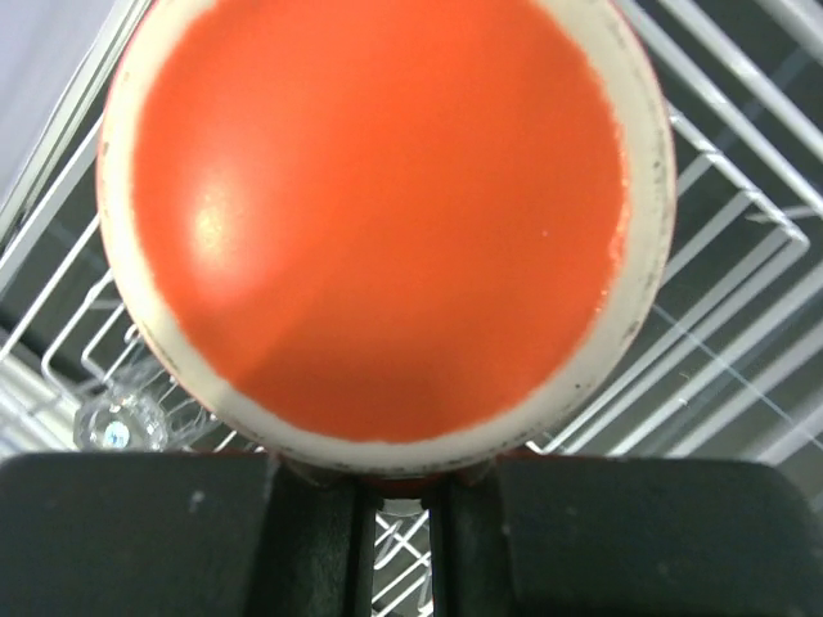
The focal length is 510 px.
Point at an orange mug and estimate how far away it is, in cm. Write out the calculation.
Position in the image: (387, 215)
Edge pixels: (103, 238), (669, 238)
Size in the image = 669 - 103 = 566 px
Actual size: about 7.6 cm
Depth = focal length * actual size / size in the image = 510 * 7.6 / 566 = 6.8 cm
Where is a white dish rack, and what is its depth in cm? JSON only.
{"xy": [718, 378], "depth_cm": 31.8}
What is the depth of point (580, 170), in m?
0.065
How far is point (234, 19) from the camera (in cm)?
6.5
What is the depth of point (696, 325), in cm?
31.4
